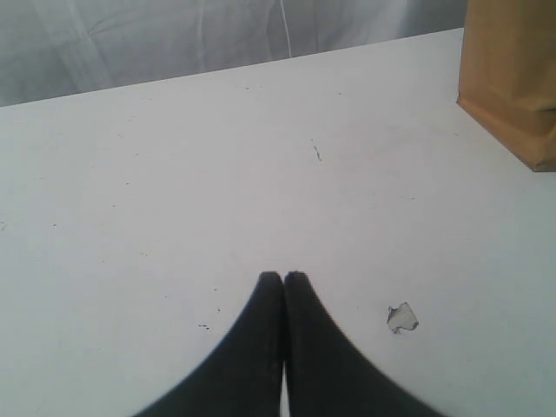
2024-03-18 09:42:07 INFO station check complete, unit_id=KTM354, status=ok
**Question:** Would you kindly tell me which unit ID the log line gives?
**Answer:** The unit ID in the log line is KTM354.

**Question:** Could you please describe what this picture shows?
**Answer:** A mostly bare, pale surface with a few small marks and a small greyish patch or scrap is seen from above a dark gripper, with part of a brown object at the upper right.

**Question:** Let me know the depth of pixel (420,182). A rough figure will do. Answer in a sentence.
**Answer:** The distance from the camera to pixel (420,182) comes out to 403 millimeters.

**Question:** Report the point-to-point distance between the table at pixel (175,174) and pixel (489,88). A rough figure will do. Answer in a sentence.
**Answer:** As the crow flies, the table at pixel (175,174) to pixel (489,88) is 327 millimeters.

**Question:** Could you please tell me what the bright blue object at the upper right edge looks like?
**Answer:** The object at the upper right edge is actually brown, not bright blue, and only part of it is in view.

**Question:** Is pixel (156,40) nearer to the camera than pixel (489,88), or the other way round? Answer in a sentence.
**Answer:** Weighing pixel (489,88) against pixel (156,40) for camera distance, the nearer is pixel (489,88).

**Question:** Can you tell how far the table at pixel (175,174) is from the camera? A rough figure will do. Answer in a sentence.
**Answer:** The camera is separated from the table at pixel (175,174) by 458 millimeters.

